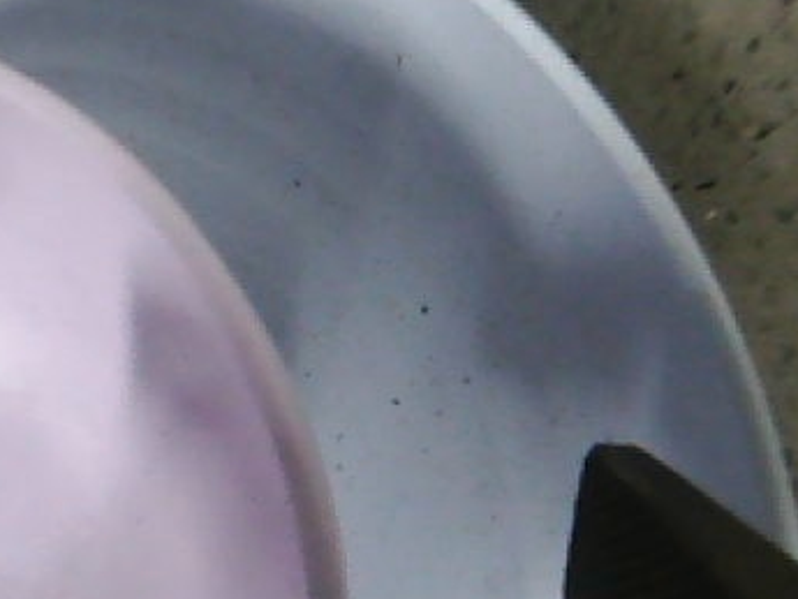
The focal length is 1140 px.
Does the plate @ [486, 297] lie on the left-hand or right-hand side of the gripper?
A) left B) right
Answer: B) right
Seen from my wrist camera, is the plate @ [486, 297] above or below my line, and how far?
Answer: 1.2 cm up.
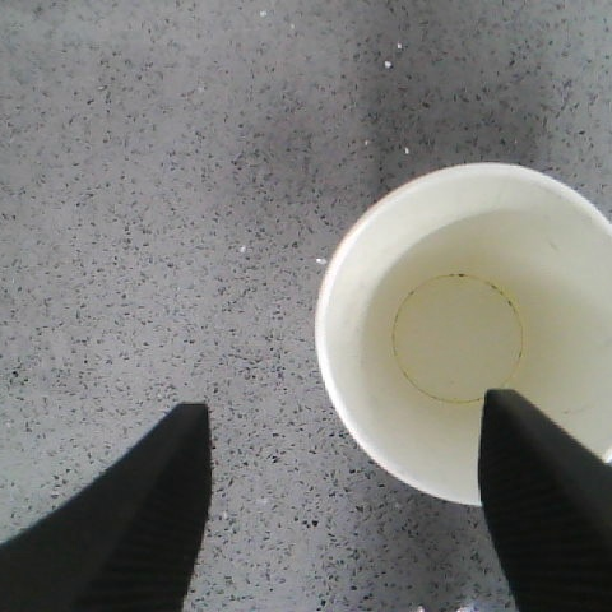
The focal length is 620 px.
Does the cup lie on the left-hand or right-hand side of the gripper?
A) left B) right
Answer: B) right
